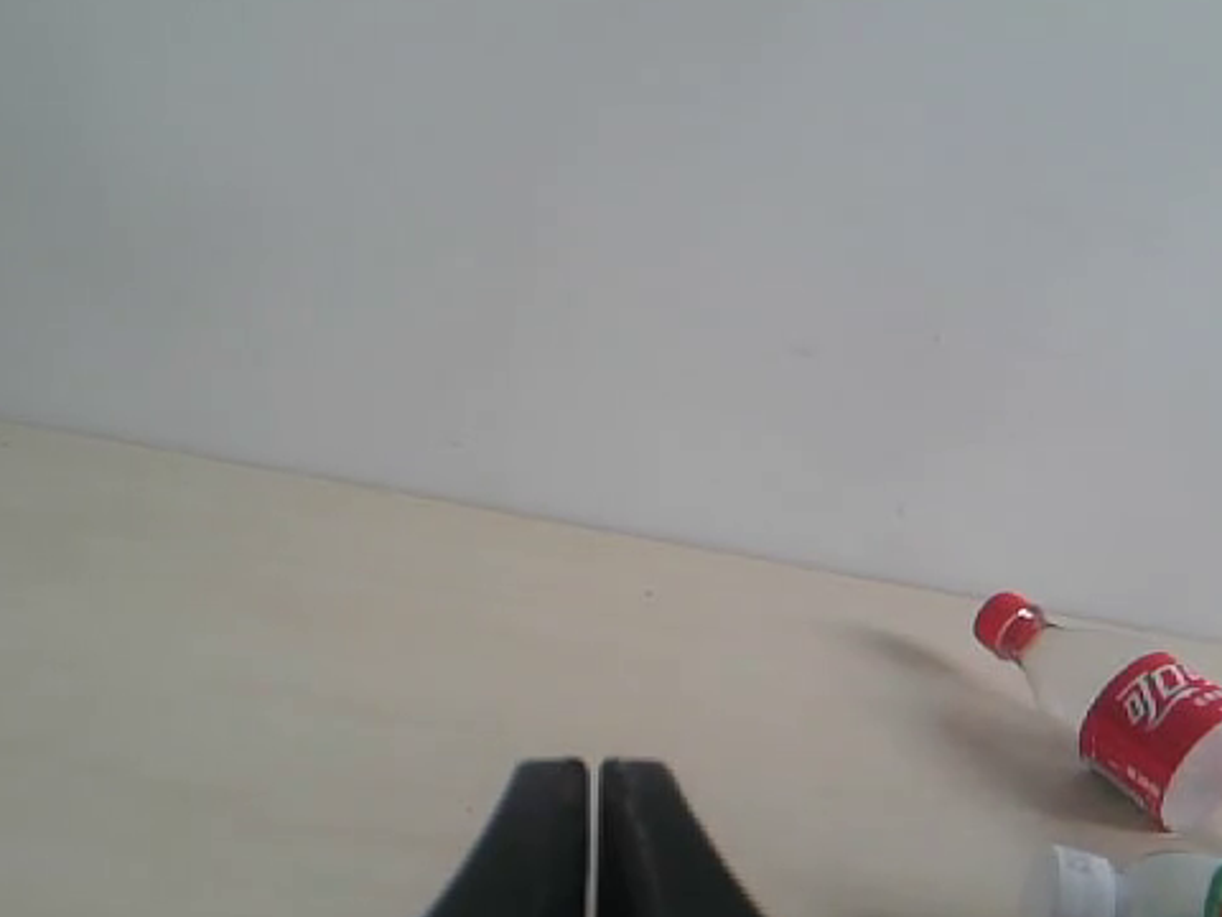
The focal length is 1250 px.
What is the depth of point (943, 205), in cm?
62.6
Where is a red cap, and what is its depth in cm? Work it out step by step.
Pixel: (1009, 622)
Opposite edges: (986, 647), (1026, 602)
Size in the image = √((1026 - 986)² + (647 - 602)²) = 60 px
Physical size ≈ 3.0 cm
Depth = focal length · physical size / size in the image = 1250 · 3.0 / 60 = 62.5 cm
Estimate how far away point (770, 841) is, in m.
0.481
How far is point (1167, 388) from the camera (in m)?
0.675
